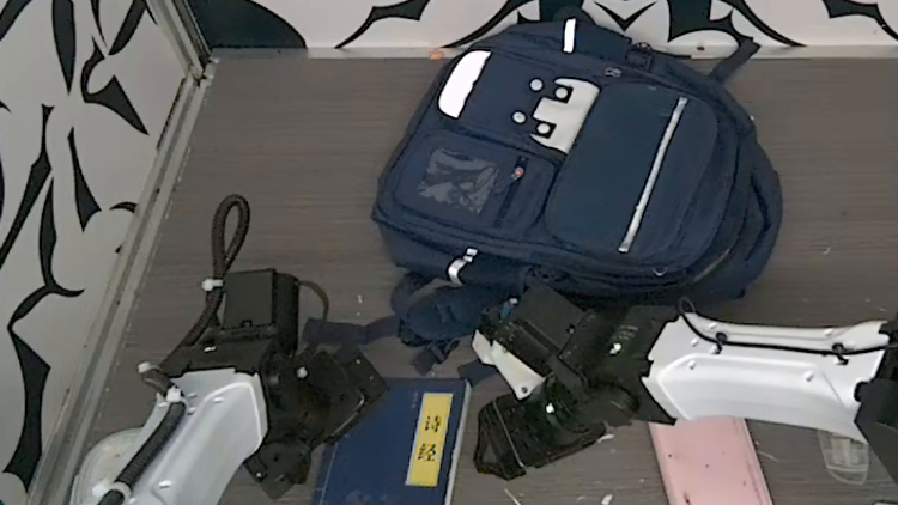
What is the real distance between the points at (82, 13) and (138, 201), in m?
0.254
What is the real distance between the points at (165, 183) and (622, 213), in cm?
59.8
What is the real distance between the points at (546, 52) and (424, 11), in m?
0.185
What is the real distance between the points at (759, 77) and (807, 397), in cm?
74.3
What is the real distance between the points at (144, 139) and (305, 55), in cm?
24.0
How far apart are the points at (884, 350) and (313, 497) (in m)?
0.582
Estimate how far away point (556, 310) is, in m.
0.722
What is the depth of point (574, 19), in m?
1.186
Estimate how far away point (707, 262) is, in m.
0.960
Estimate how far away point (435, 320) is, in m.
0.953
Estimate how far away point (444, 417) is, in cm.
89.8
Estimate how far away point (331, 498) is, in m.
0.855
